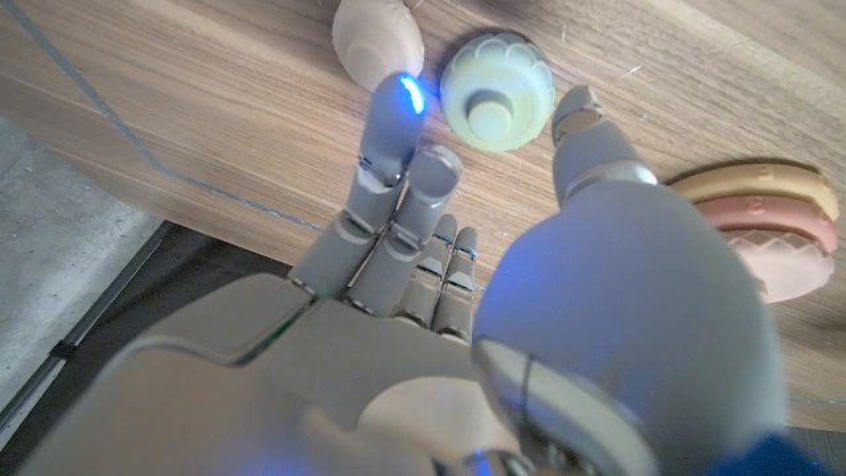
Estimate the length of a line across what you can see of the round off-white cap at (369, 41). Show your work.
True size ≈ 4.5 cm
Edge pixels: (336, 52), (416, 26)
Apparent size = sqrt((416 - 336)^2 + (52 - 26)^2) = 84 px
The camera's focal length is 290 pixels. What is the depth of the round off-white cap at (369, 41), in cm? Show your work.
Distance from the camera = focal length * true size / apparent size = 290 * 4.5 / 84 = 15.5 cm
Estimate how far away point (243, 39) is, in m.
0.190
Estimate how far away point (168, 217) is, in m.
0.600
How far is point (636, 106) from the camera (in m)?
0.158
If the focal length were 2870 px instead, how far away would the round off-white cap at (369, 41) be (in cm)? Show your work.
Distance from the camera = focal length * true size / apparent size = 2870 * 4.5 / 84 = 153.8 cm
